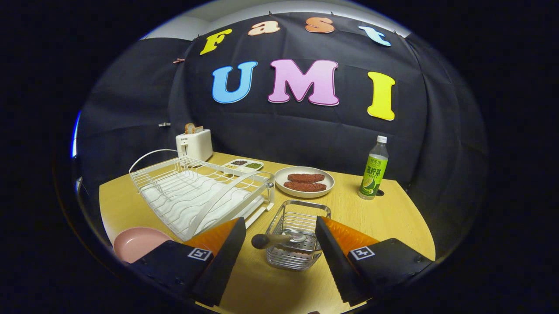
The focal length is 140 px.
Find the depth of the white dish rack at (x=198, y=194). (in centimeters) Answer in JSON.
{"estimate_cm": 33.8}
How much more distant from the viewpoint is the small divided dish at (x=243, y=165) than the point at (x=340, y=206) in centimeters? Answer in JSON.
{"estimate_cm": 22.8}
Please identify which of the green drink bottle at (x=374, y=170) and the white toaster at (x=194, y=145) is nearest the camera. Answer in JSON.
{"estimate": "green drink bottle"}
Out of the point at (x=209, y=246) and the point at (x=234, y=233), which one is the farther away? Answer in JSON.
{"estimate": "point at (x=234, y=233)"}
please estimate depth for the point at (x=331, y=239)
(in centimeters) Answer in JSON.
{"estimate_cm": 9.4}
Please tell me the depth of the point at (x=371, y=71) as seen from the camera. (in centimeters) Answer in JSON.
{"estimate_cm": 46.8}
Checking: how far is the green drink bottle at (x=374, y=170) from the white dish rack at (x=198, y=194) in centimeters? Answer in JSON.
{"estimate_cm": 48.6}
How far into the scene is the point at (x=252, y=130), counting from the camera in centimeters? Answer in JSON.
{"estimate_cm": 71.2}
